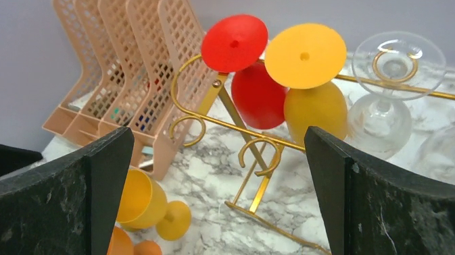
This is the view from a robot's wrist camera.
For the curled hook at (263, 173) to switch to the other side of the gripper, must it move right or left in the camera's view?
Left.
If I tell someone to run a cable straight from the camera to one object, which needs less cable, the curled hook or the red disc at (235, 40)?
The red disc.
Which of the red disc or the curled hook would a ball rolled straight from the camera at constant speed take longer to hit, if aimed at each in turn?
The curled hook.
